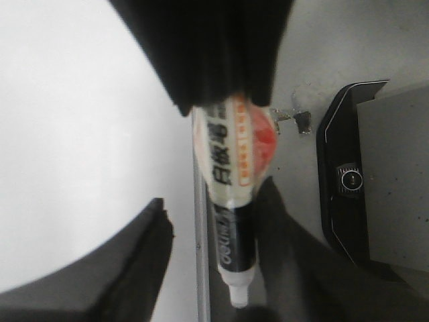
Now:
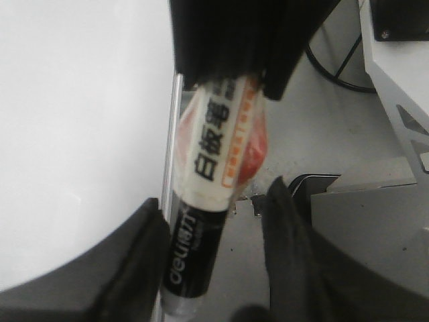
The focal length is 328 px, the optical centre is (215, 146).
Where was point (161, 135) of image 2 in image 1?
hidden
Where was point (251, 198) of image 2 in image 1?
[294, 116]
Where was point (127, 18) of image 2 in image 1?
out of view
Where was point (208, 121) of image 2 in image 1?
moved
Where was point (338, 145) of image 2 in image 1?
[387, 46]
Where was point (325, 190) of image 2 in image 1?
[373, 97]
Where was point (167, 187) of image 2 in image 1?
hidden
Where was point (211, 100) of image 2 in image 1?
moved
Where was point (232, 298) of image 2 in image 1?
hidden
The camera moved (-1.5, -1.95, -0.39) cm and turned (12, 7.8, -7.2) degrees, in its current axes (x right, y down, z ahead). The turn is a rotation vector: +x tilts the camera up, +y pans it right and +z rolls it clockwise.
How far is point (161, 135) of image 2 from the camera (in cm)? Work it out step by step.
In image 1: hidden, so can't triangulate
Depth ≈ 42.0 cm
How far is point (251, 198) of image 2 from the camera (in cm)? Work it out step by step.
In image 1: (294, 116)
Lens distortion: small
Without the rotation = (294, 116) rotated by (-12, -7.8, 7.2) degrees = (247, 192)
Shift in y = 192 − 198 = -6 px, too small to triangulate
Depth ≈ 110.9 cm
